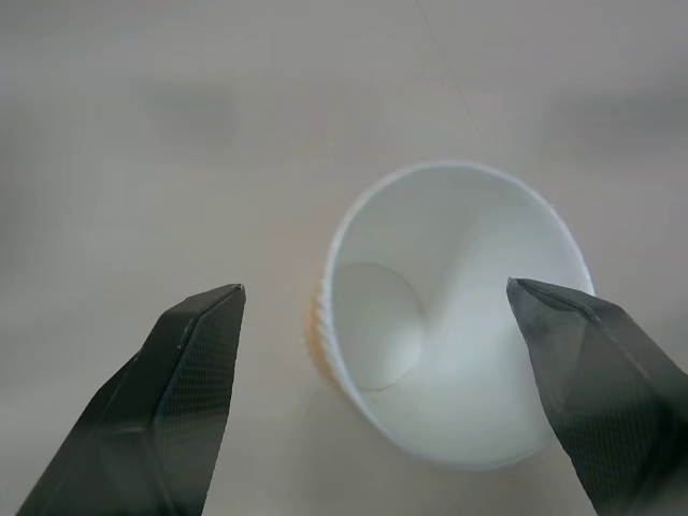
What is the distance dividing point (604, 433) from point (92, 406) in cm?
7.9

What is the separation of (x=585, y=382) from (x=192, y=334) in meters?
0.07

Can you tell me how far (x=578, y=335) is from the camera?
2.95 inches

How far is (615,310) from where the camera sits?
7.4cm

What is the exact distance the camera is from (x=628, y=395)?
0.06 metres

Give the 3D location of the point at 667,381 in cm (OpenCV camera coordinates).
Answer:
(4.7, 1.8, 6.0)

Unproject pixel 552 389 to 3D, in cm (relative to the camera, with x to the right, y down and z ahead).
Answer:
(4.2, 2.6, 8.3)

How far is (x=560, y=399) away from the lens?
8.0 cm

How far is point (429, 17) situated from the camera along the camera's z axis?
265mm

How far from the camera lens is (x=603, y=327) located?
0.07 m

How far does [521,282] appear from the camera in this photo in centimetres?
9.7

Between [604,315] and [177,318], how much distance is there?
0.07m

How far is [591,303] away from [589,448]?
0.082 ft

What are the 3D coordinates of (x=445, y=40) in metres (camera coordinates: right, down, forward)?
(0.067, -0.136, 0.265)

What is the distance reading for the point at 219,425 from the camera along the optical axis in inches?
3.25

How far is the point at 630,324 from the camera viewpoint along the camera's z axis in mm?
71
